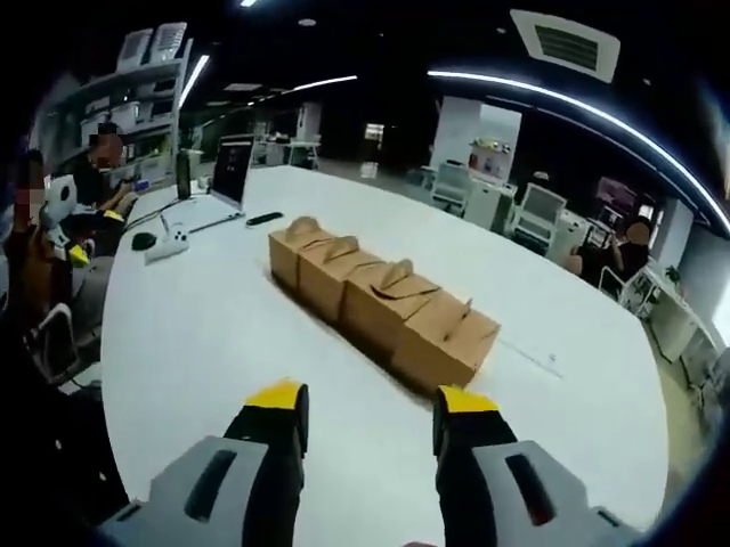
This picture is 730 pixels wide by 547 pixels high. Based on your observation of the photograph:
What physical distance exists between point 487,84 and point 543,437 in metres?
5.080

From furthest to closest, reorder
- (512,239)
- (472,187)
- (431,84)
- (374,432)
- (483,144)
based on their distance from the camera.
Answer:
(431,84)
(483,144)
(472,187)
(512,239)
(374,432)

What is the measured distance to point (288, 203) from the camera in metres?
0.820

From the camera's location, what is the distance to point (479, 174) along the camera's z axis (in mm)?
3098

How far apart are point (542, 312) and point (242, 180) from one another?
0.897m

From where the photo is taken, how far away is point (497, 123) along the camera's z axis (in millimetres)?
2827

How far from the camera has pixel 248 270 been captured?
1.425ft

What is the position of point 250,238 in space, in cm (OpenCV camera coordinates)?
(-30.1, -9.2, 55.1)

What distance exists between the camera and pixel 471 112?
3688mm

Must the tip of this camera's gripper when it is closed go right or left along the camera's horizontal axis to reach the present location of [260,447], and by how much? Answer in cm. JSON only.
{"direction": "left", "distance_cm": 4.4}

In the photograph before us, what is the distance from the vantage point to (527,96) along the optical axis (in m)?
2.703

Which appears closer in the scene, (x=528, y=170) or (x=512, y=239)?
(x=512, y=239)

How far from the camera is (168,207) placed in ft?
2.284

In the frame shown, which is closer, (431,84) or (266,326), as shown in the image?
(266,326)

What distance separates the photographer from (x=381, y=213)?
83.0cm

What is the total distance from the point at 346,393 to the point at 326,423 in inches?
1.79

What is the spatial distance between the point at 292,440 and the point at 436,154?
17.162 feet

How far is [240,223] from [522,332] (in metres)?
0.756

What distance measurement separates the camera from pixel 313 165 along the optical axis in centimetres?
522.2

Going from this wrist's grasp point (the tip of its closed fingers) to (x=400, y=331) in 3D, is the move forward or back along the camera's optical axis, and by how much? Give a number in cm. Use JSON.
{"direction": "forward", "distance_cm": 14.3}

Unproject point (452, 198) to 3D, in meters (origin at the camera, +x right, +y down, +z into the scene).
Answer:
(1.092, -1.013, 2.959)

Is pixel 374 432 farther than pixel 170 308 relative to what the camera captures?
No

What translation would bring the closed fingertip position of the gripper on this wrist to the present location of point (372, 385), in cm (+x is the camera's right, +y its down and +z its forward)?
(-0.8, 7.9, 14.4)

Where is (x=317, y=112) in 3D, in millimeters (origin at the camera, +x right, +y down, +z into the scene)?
(-1255, -3918, 4734)

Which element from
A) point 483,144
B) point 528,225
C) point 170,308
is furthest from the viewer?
point 483,144

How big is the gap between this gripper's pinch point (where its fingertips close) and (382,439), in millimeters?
146

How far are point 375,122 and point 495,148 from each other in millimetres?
2720
